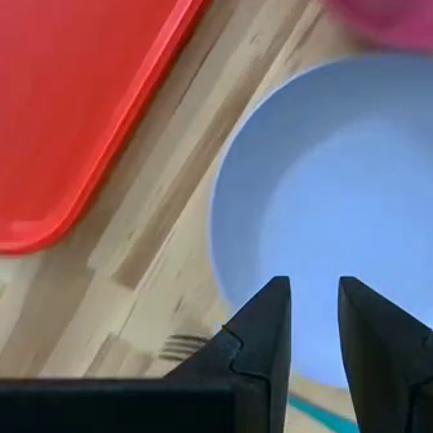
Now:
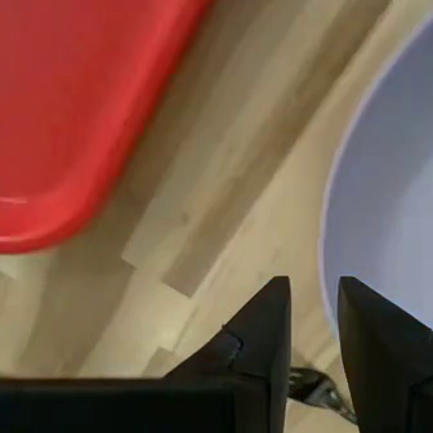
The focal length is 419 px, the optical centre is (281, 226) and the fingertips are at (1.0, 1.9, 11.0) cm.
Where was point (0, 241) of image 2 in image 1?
[6, 247]
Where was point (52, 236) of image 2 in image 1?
[44, 241]
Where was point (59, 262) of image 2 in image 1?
[42, 268]
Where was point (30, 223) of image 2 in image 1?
[29, 235]
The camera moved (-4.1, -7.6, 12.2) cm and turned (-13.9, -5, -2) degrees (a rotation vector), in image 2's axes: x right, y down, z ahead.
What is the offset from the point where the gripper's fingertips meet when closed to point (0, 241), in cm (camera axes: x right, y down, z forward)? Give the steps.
In image 1: (6, 247)
Lens distortion: small
Without the rotation = (6, 247) rotated by (13.9, 5, 2) degrees = (52, 137)
Shift in y = 137 - 241 = -104 px
Pixels from centre = 137 - 226 = -89 px
Depth = (focal length · move down - pixels from centre · move ahead) / shift = (419 · (-7.6) - (-89) · 12.2) / (-104) = (-3184.4 - (-1085.8)) / (-104) = -2098.6 / (-104) = 20.2 cm
Right of the camera ≈ -13.8 cm
Down from the camera ≈ 0.8 cm
Offset = (right, down, depth) - fingertips = (-13.8, 0.8, 20.2) - (1.0, 1.9, 11.0) = (-14.8, -1.1, 9.2) cm
Between the fingers? no
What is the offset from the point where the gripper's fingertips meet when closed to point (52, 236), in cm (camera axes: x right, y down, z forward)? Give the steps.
In image 1: (44, 241)
Lens distortion: small
Without the rotation = (44, 241) rotated by (13.9, 5, 2) degrees = (87, 132)
Shift in y = 132 - 236 = -104 px
Pixels from centre = 132 - 226 = -94 px
Depth = (focal length · move down - pixels from centre · move ahead) / shift = (419 · (-7.6) - (-94) · 12.2) / (-104) = (-3184.4 - (-1146.8)) / (-104) = -2037.6 / (-104) = 19.6 cm
Right of the camera = (x - centre x) · depth / focal length = (52 - 281) · 19.6 / 419 = -10.7 cm
Down from the camera = (y - centre y) · depth / focal length = (236 - 226) · 19.6 / 419 = 0.5 cm
Offset = (right, down, depth) - fingertips = (-10.7, 0.5, 19.6) - (1.0, 1.9, 11.0) = (-11.7, -1.4, 8.6) cm
Between the fingers? no
